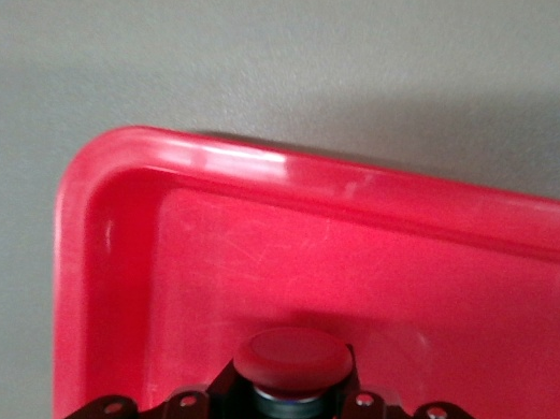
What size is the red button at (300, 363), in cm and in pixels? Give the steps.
True span ~ 3.8 cm
Opposite edges: (233, 363), (353, 363)
Apparent span = 353 - 233 = 120 px
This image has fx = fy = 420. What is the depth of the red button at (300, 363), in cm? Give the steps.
Depth = focal length * true span / apparent span = 420 * 3.8 / 120 = 13.3 cm
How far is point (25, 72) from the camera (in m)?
0.17
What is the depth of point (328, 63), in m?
0.15
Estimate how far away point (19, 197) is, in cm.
17.9
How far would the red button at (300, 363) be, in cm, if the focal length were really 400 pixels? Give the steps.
Depth = focal length * true span / apparent span = 400 * 3.8 / 120 = 12.7 cm
